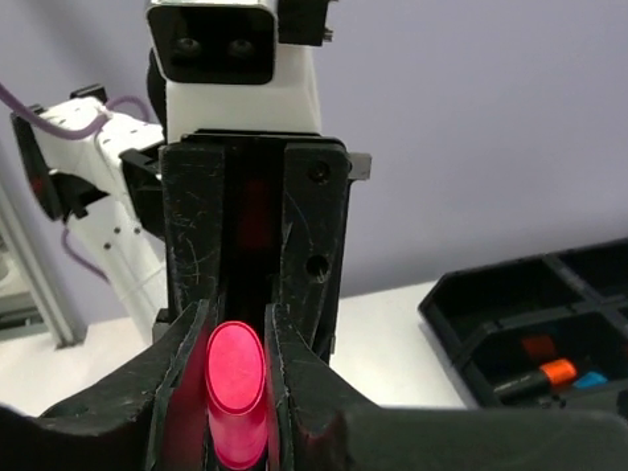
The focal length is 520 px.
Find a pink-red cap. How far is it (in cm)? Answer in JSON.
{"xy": [235, 372], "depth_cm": 12.6}
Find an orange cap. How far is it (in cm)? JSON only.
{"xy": [561, 372], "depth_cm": 60.0}
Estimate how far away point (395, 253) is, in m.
0.85
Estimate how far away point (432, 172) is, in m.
0.79
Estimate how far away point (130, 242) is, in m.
0.54
